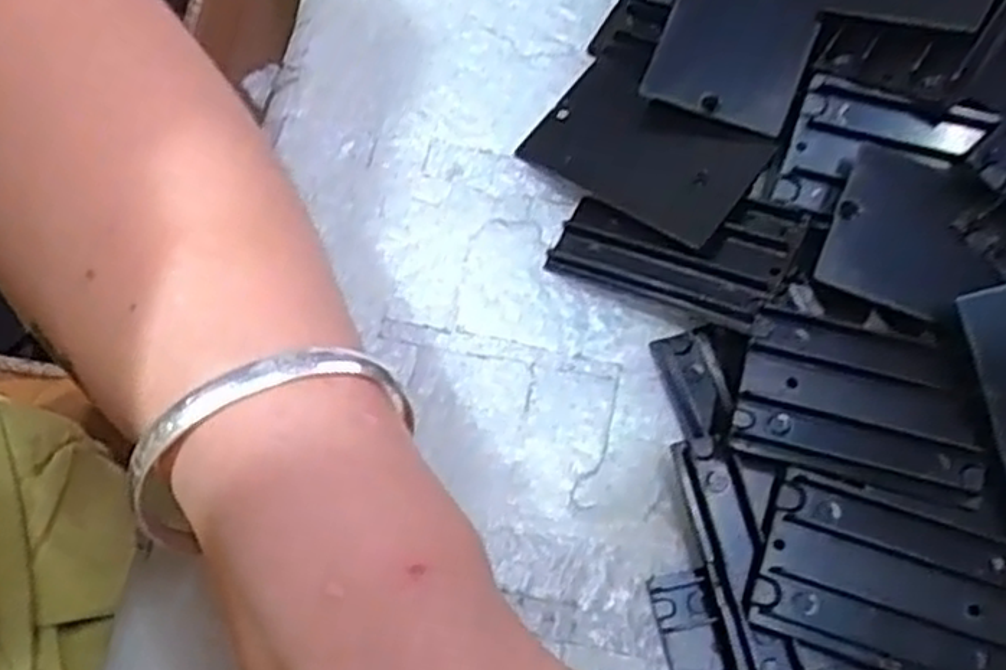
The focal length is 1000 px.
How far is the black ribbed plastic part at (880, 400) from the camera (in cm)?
22.1
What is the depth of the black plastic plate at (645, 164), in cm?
25.3
